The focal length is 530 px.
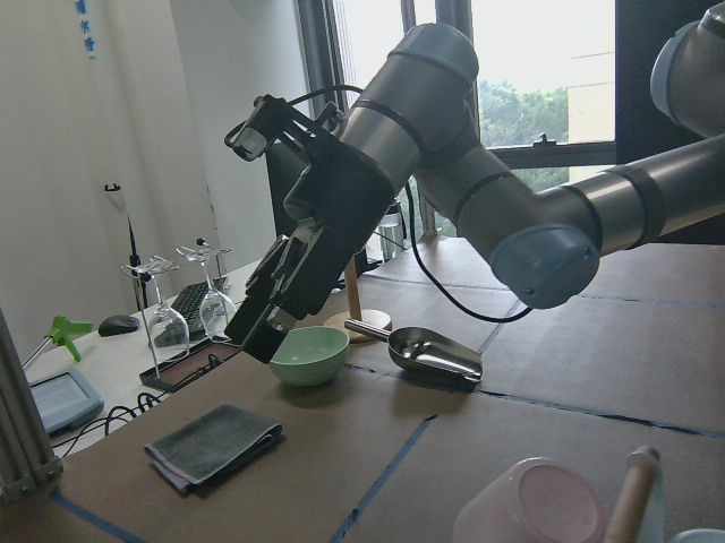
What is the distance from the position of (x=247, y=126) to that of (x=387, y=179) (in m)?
0.123

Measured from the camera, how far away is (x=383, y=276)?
4.673 ft

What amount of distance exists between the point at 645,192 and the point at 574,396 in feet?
1.179

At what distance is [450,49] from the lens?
461 mm

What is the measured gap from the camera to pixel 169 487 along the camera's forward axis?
2.042 feet

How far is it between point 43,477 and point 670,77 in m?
0.860

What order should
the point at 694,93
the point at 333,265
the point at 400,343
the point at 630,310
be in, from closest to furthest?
the point at 333,265
the point at 694,93
the point at 400,343
the point at 630,310

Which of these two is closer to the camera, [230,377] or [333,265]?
[333,265]

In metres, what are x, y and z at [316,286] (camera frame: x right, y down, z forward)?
(-0.038, 0.010, 0.430)

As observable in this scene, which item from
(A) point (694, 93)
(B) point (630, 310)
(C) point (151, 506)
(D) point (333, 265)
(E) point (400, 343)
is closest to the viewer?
(D) point (333, 265)

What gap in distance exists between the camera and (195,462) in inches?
25.48

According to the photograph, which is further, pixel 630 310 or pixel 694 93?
pixel 630 310

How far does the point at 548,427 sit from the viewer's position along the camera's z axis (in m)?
0.675

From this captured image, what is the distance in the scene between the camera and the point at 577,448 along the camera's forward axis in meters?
0.626

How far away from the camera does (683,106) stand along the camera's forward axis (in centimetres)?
55.7

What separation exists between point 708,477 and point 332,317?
0.701 meters

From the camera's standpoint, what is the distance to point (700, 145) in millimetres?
516

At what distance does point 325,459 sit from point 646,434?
392mm

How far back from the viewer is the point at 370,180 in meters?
0.436

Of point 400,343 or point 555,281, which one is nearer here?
point 555,281

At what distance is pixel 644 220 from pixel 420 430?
0.376 metres

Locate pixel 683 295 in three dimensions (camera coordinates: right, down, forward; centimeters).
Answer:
(65.6, 4.3, 107.6)

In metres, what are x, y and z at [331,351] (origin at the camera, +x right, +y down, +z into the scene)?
(-0.054, 0.131, 0.900)
